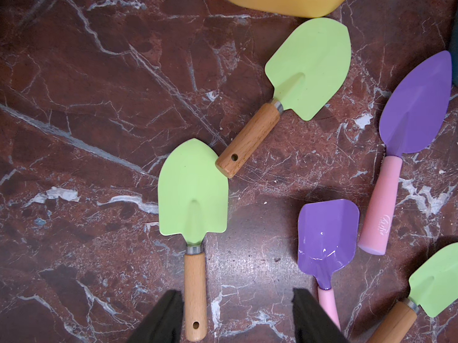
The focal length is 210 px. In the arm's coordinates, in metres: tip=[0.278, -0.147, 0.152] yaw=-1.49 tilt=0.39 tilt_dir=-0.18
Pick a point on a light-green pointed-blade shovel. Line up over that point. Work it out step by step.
Light-green pointed-blade shovel: at (193, 185)
Spot straight below the gripper: (223, 218)
Offset right in the picture ≈ -0.032 m
Offset up in the picture ≈ 0.036 m
Picture right, in the arm's axes = (cos(yaw), sin(yaw)) = (cos(-1.49), sin(-1.49)) = (0.081, -0.997)
Picture up, in the arm's axes = (-sin(yaw), cos(yaw)) = (0.997, 0.081)
Move = offset right × picture right + offset up × picture up = -0.032 × (0.081, -0.997) + 0.036 × (0.997, 0.081) = (0.033, 0.035) m
Target = tip + move = (0.278, -0.147) + (0.033, 0.035) = (0.311, -0.112) m
Distance to move = √(0.033² + 0.035²) = 0.048 m
Lined up to begin with (within 0.02 m)? 0.048 ≥ 0.02, so no
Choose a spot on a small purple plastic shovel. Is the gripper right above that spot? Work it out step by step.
Small purple plastic shovel: at (327, 219)
Spot straight below the gripper: (223, 218)
Offset right in the picture ≈ 0.112 m
Offset up in the picture ≈ -0.001 m
Picture right, in the arm's axes = (cos(yaw), sin(yaw)) = (cos(-1.49), sin(-1.49)) = (0.081, -0.997)
Picture up, in the arm's axes = (-sin(yaw), cos(yaw)) = (0.997, 0.081)
Move = offset right × picture right + offset up × picture up = 0.112 × (0.081, -0.997) + (-0.001) × (0.997, 0.081) = (0.008, -0.112) m
Target = tip + move = (0.278, -0.147) + (0.008, -0.112) = (0.286, -0.259) m
Distance to move = √(0.008² + (-0.112)²) = 0.112 m
Lined up (within 0.02 m)? 0.112 ≥ 0.02, so no
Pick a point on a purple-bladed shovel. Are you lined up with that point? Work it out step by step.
Purple-bladed shovel: at (414, 112)
Spot straight below the gripper: (223, 218)
Offset right in the picture ≈ 0.216 m
Offset up in the picture ≈ 0.109 m
Picture right, in the arm's axes = (cos(yaw), sin(yaw)) = (cos(-1.49), sin(-1.49)) = (0.081, -0.997)
Picture up, in the arm's axes = (-sin(yaw), cos(yaw)) = (0.997, 0.081)
Move = offset right × picture right + offset up × picture up = 0.216 × (0.081, -0.997) + 0.109 × (0.997, 0.081) = (0.126, -0.207) m
Target = tip + move = (0.278, -0.147) + (0.126, -0.207) = (0.404, -0.354) m
Distance to move = √(0.126² + (-0.207)²) = 0.242 m
Lined up (within 0.02 m)? 0.242 ≥ 0.02, so no
